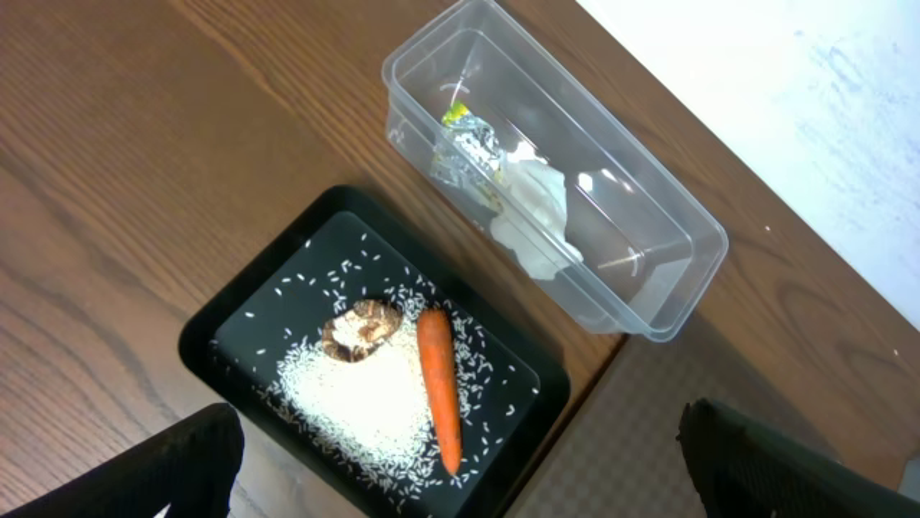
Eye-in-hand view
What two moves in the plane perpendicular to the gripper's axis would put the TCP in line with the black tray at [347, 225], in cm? Aligning the claw with the black tray at [347, 225] in the gripper frame takes 10.4 centimeters to the left and 8.4 centimeters down.
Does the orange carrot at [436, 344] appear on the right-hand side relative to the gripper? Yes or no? No
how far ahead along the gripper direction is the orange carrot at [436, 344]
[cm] That'd be 24.7 centimeters.
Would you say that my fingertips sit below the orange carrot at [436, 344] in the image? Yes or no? Yes.
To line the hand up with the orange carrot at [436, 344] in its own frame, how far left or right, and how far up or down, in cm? Go 2.3 centimeters to the left and 16.2 centimeters down.
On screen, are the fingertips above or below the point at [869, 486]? In the frame, the fingertips are above the point at [869, 486].
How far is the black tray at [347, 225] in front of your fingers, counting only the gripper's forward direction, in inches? Something like 12.5 inches.
